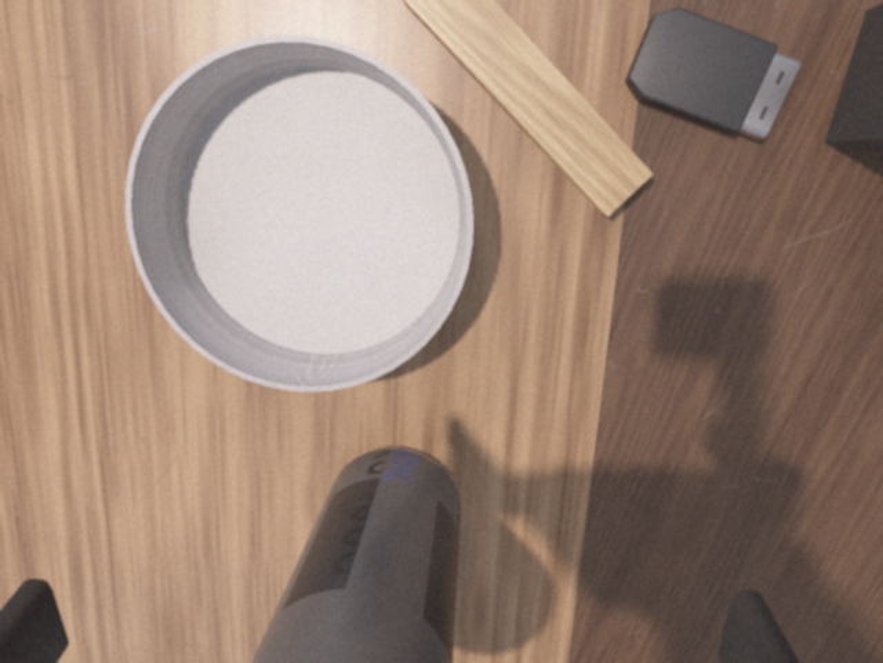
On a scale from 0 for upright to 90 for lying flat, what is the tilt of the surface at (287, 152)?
90°

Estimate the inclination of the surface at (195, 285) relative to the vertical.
10°

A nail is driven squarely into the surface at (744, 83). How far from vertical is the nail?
0°

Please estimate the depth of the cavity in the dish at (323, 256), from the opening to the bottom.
2.7 centimeters

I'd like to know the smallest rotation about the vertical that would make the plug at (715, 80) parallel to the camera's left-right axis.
20°

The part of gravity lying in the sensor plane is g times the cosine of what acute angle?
75°

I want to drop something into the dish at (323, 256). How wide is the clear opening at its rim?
10.5 centimeters

